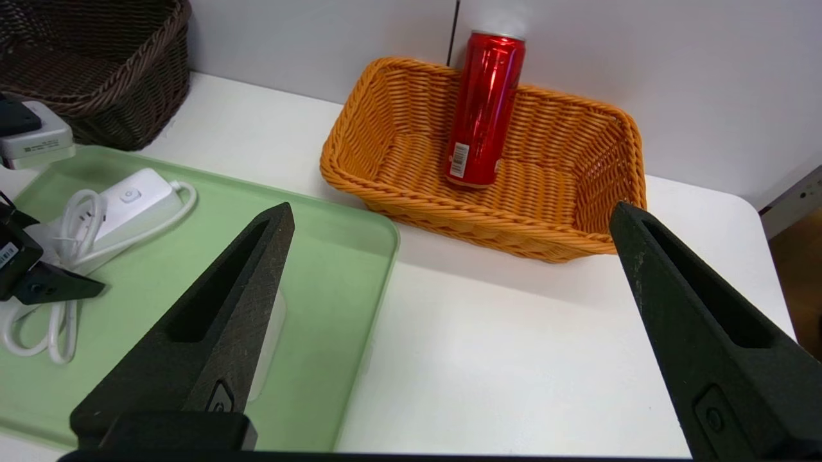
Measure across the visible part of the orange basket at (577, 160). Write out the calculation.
True span ~ 29.7 cm
Opposite edges: (334, 123), (645, 200)
Span in pixels = sqrt((645 - 334)**2 + (200 - 123)**2) = 320 px
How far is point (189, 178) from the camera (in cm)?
45.7
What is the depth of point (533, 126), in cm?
47.6
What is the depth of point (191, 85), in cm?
55.0
